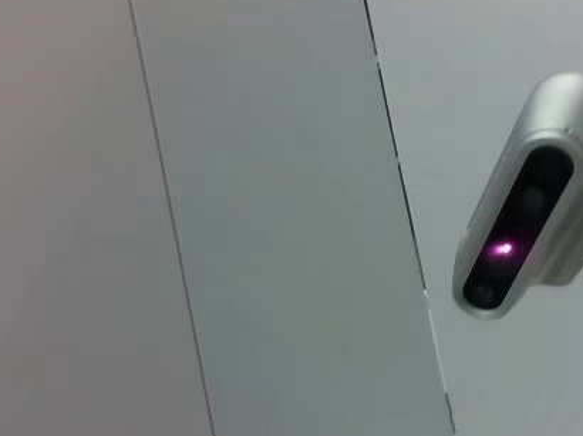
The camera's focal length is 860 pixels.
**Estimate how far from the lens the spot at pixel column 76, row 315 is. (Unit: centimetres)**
about 52.5 cm

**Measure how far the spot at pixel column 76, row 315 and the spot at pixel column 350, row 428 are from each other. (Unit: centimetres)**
about 33.1 cm

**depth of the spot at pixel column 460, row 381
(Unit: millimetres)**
about 936 mm

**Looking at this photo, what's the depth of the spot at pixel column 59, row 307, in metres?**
about 0.515 m

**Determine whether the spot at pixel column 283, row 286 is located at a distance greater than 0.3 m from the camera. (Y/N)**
Y

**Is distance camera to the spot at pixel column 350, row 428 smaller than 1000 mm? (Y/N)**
Y

